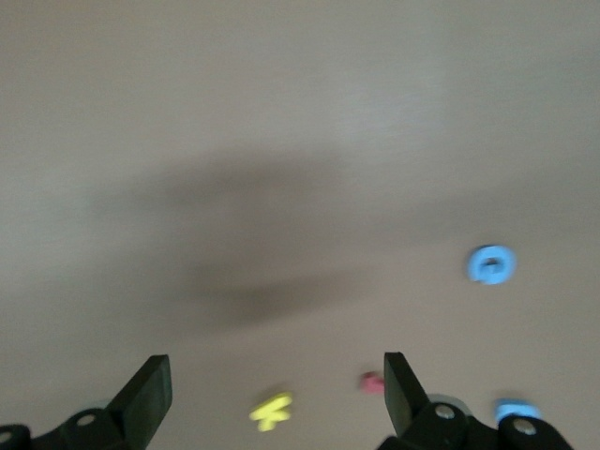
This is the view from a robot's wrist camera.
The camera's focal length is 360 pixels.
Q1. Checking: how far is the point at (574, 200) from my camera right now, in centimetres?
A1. About 27.8 centimetres.

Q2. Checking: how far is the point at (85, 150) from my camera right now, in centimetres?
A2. About 27.0 centimetres.

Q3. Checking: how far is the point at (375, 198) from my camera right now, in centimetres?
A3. About 27.8 centimetres.

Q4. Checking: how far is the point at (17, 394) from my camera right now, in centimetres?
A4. About 31.3 centimetres.

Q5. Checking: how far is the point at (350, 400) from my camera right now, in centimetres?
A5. About 31.4 centimetres.

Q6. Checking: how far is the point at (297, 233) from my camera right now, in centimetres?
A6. About 28.4 centimetres.

